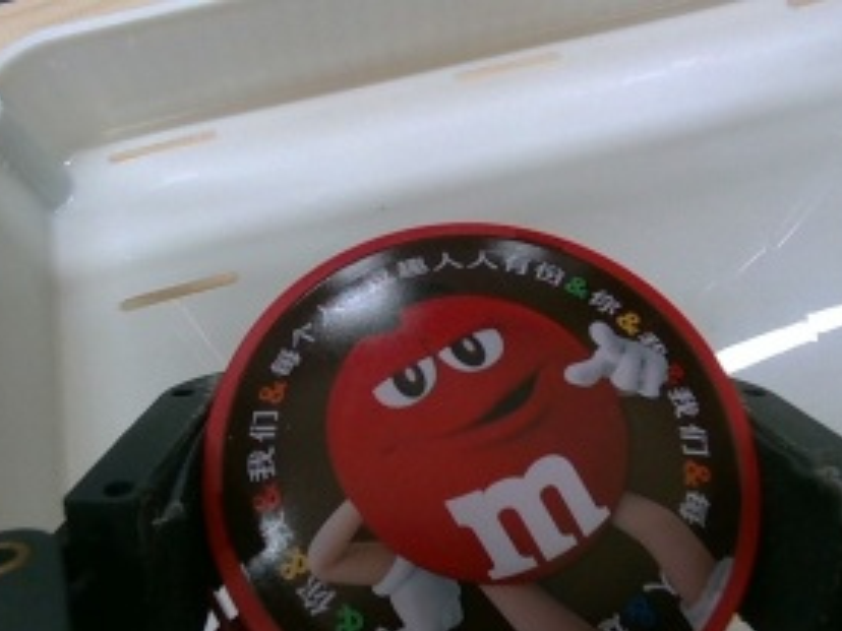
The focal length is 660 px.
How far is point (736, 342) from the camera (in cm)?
18.9
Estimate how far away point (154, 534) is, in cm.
7.0
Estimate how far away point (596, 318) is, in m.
0.086
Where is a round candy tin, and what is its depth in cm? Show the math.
Pixel: (483, 507)
Edges: (205, 475), (755, 475)
Size in pixels = 755 - 205 = 550 px
True size ~ 6.5 cm
Distance from the camera = focal length * true size / size in pixels = 660 * 6.5 / 550 = 7.8 cm
